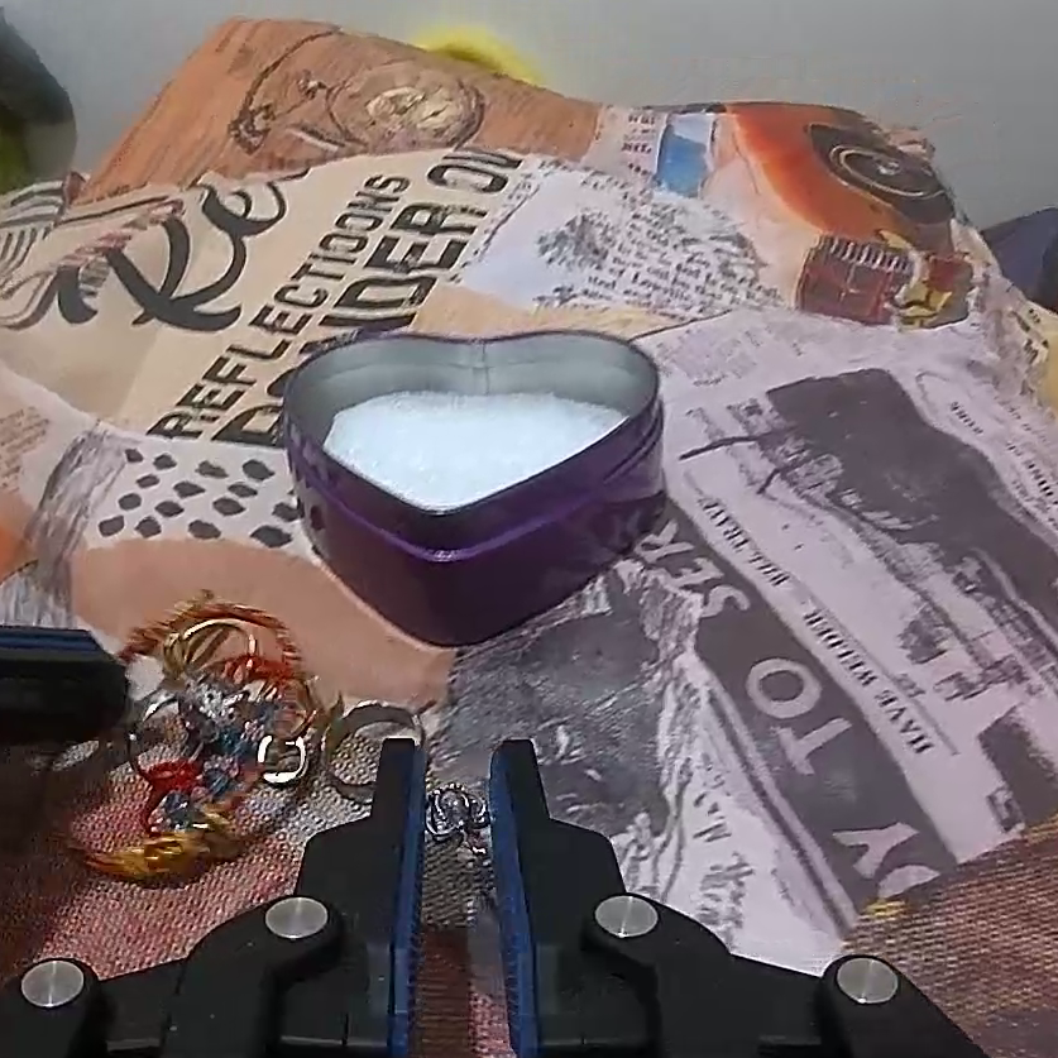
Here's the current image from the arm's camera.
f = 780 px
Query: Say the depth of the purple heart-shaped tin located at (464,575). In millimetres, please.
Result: Maybe 159mm.
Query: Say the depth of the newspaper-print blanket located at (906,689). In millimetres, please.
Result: Maybe 145mm.
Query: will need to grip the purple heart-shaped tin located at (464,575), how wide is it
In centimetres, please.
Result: Around 9.0cm across.
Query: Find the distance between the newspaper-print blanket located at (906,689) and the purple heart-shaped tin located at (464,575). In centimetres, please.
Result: My estimate is 9.9cm.
